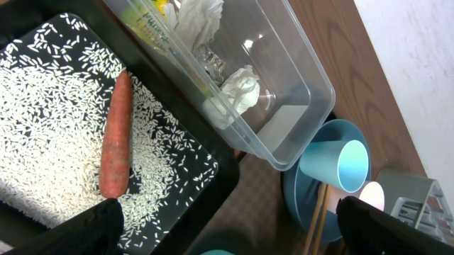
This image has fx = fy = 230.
if the hand moves 50 millimetres straight ahead, does it still fall short of the orange carrot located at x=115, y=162
(yes/no)
yes

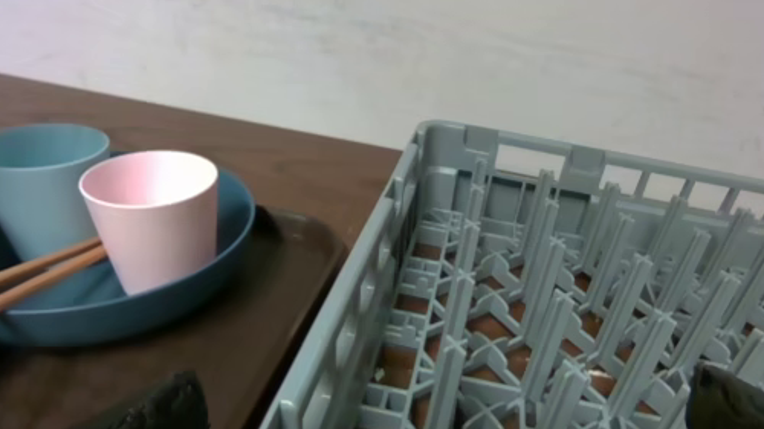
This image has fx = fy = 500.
if the hand moves 110 millimetres straight ahead, does it still fall short of the blue cup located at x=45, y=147
(yes/no)
yes

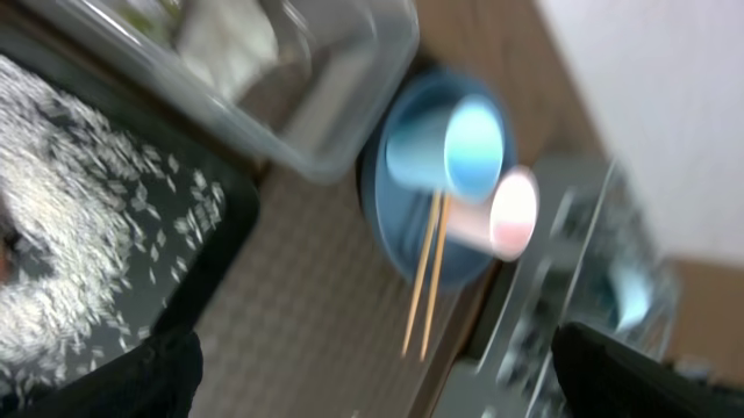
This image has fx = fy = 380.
if the hand moves 600 millimetres straight ahead, does it still fall short of the cup located at x=492, y=225
(yes/no)
no

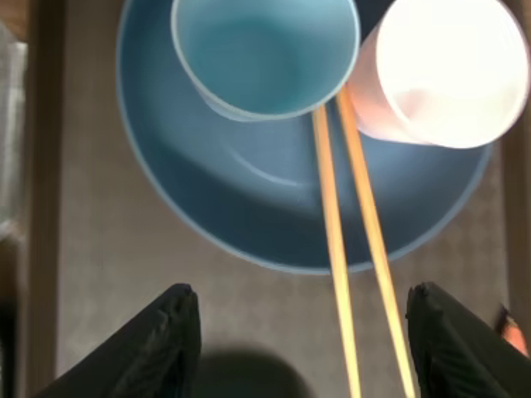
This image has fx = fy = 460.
if the hand moves 300 millimetres straight ahead, does it still fall short of the blue cup
(yes/no)
no

